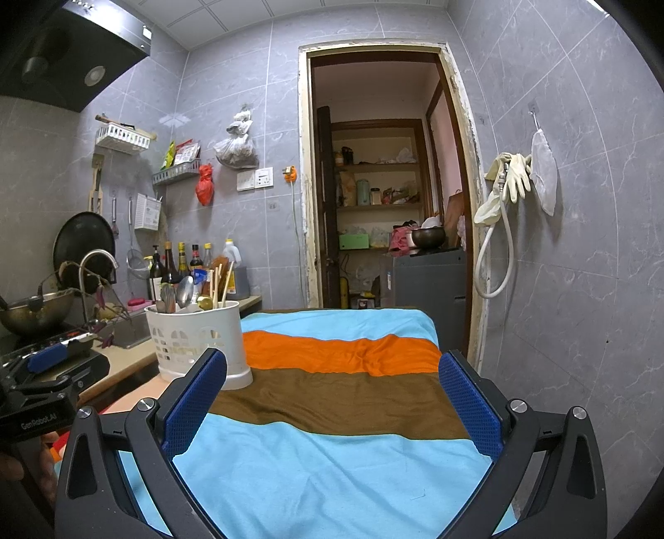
Operator: closer to camera: pixel 353,350 or pixel 282,282?
Robot: pixel 353,350
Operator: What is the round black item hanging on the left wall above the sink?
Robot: A black pan or wok
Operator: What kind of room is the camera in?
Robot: A kitchen with grey tiled walls
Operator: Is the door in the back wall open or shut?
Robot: The door is open, showing the space beyond it.
Operator: Can you tell me which is farther away, pixel 466,244 or pixel 384,88?
Robot: pixel 384,88
Operator: What's nearer the camera in this picture, the doorway near 382,207 or the holder near 199,342?
Robot: the holder
